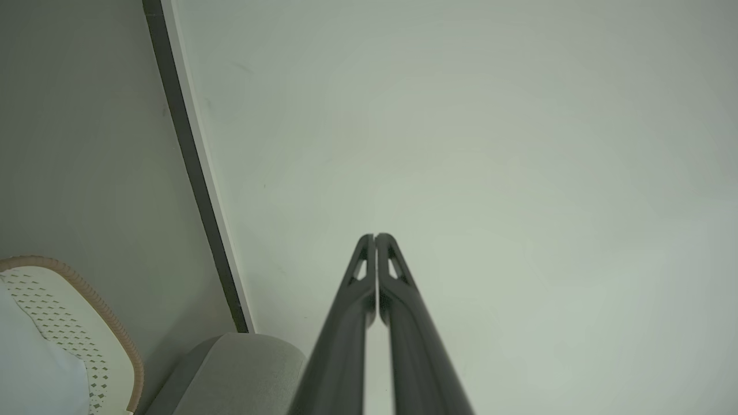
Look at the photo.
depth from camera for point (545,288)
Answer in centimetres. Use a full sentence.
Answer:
Along the camera's viewing axis, point (545,288) is 86.9 cm out.
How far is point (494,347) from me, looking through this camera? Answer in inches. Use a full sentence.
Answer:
Point (494,347) sits 39.3 in from the camera.
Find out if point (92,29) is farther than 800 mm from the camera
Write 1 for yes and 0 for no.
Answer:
0
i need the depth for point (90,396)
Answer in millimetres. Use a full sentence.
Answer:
Looking through the camera, point (90,396) is about 386 mm away.
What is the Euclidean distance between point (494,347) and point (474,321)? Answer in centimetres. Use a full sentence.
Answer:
The estimated distance from point (474,321) to point (494,347) is 15.9 cm.
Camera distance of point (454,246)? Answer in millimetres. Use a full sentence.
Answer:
The estimated depth of point (454,246) from the camera is 814 mm.
